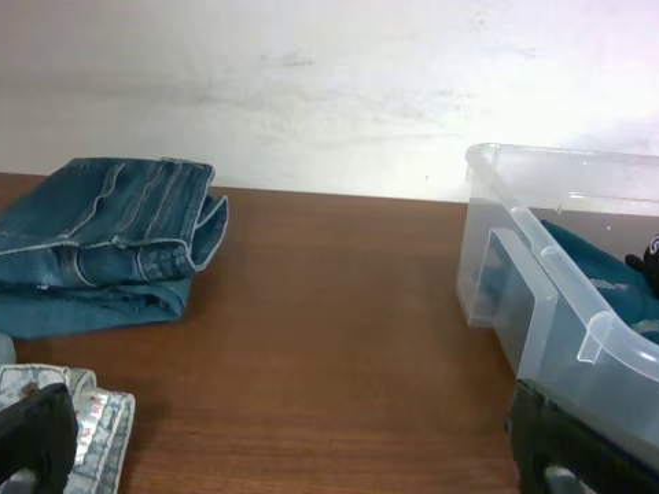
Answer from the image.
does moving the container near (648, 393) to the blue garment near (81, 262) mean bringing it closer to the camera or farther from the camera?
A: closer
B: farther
B
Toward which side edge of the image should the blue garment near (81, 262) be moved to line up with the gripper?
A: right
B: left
A
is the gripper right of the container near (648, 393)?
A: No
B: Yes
A
